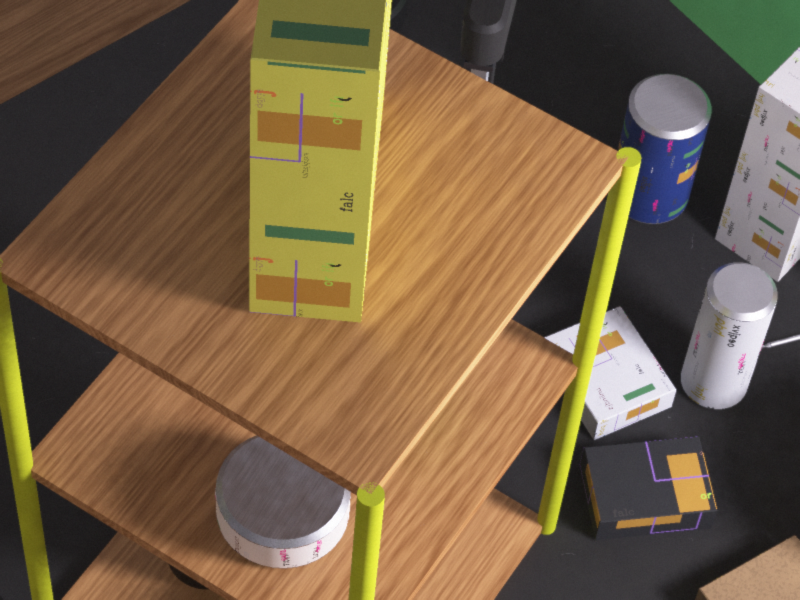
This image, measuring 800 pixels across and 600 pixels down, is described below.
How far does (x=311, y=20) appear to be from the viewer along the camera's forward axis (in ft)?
3.767

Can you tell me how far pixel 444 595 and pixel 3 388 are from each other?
17.37 inches

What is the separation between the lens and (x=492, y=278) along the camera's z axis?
1340 millimetres

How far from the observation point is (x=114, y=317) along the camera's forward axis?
4.299ft

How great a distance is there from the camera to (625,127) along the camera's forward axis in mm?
1873

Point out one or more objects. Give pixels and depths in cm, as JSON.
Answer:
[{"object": "box", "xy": [619, 377], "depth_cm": 182.1}]

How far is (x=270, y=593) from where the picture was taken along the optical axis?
1470mm

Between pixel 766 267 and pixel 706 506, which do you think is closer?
pixel 706 506

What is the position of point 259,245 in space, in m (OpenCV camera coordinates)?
(-0.076, -0.029, 1.262)

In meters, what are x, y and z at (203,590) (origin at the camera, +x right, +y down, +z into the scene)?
(-0.144, 0.213, 1.718)

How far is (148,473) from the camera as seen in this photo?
4.964ft

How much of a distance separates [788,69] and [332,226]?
2.114 feet

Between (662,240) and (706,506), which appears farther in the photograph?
(662,240)

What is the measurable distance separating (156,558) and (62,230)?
1.484 feet

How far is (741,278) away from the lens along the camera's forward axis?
1.749 meters

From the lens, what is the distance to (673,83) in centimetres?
186.6

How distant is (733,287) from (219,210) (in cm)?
52.6

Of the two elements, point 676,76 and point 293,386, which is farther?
point 676,76
